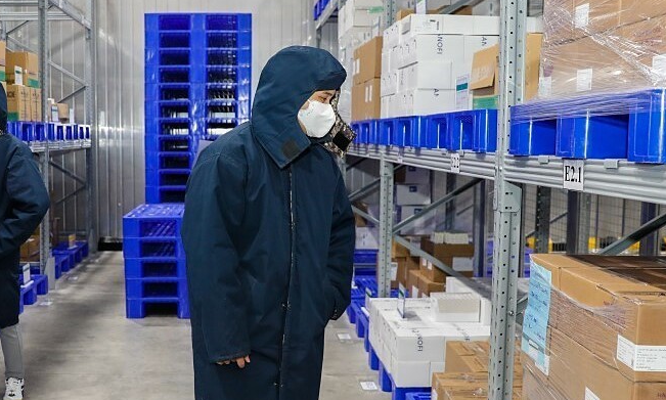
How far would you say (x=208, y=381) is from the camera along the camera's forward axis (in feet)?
9.76

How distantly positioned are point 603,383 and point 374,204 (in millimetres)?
9341

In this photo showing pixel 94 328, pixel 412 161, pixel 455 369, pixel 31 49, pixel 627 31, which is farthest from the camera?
pixel 31 49

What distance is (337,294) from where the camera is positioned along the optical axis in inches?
129

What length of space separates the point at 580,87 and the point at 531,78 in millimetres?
1107

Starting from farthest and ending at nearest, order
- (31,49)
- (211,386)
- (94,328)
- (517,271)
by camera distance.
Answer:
1. (31,49)
2. (94,328)
3. (517,271)
4. (211,386)

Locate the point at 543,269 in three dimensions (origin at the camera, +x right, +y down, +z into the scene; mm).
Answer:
(744, 251, 3032)

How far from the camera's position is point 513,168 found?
3416 millimetres

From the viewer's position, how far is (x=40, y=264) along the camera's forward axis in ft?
30.1

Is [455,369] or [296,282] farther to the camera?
[455,369]

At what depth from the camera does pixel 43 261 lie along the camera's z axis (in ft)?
30.2

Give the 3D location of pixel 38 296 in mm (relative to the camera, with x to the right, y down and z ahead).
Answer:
(-3233, 1053, 8796)

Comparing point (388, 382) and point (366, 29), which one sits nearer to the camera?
point (388, 382)

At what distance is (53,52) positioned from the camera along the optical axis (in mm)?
12118

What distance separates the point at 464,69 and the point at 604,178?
2952mm

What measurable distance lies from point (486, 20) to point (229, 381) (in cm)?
327

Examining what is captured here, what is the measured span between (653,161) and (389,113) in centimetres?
407

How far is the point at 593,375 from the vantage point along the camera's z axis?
2.57 metres

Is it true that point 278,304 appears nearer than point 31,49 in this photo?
Yes

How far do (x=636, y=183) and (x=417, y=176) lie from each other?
733 cm

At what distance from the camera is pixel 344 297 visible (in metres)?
3.31

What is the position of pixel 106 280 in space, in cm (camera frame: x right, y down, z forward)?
(-278, 99, 994)

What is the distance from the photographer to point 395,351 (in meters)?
5.28
